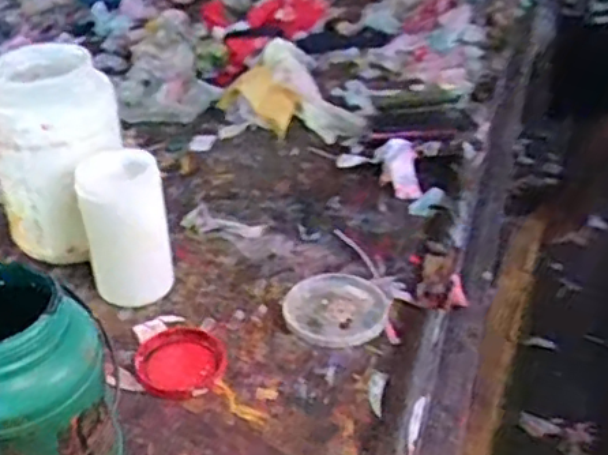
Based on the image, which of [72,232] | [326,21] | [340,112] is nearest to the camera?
[72,232]

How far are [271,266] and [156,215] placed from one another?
0.16 m

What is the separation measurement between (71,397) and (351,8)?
1143mm

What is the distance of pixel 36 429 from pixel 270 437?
0.25m

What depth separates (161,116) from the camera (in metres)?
1.23

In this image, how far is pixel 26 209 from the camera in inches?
35.26

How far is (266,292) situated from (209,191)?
22.0cm

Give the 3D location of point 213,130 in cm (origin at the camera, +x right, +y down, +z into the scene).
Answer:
(-14.3, -15.1, 122.6)

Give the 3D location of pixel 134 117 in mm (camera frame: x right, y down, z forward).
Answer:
(-270, -175, 1232)

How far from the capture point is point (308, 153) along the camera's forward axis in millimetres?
1162

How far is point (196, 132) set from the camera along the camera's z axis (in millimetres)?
1230

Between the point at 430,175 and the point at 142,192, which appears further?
the point at 430,175

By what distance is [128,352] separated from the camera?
2.720ft

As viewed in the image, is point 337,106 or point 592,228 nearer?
point 337,106

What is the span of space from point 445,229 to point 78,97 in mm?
495

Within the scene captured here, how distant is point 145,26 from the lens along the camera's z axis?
153.8 centimetres

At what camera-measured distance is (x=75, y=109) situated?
0.87 meters

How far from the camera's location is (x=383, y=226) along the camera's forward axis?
102.6 cm

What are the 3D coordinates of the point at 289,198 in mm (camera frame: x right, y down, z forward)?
(-22, -40, 1090)

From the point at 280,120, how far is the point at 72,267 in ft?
1.43

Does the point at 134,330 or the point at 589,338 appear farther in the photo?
the point at 589,338

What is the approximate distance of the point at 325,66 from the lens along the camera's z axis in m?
1.42

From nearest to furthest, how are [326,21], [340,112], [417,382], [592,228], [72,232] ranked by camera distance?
[417,382], [72,232], [340,112], [326,21], [592,228]
